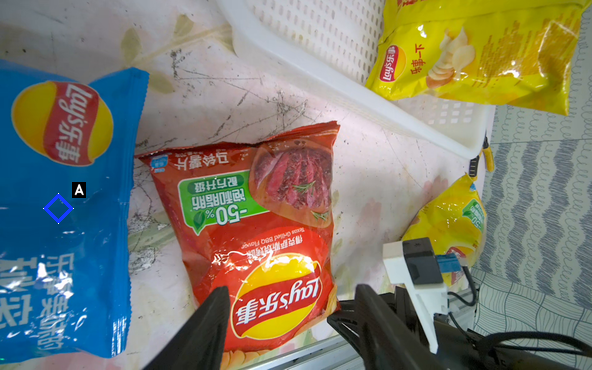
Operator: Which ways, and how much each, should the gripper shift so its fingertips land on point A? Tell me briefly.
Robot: You'd move 11.9 cm to the left, 2.9 cm up and 2.6 cm forward.
